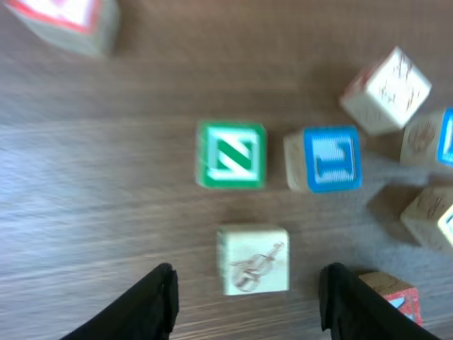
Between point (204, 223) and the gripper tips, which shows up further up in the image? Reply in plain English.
Point (204, 223) is further up in the image.

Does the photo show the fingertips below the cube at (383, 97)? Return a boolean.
True.

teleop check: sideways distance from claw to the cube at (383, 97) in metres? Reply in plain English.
It's 0.070 m to the right.

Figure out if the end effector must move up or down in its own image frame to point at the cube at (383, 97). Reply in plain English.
Move up in the image.

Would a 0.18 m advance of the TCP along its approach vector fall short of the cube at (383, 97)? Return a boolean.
False

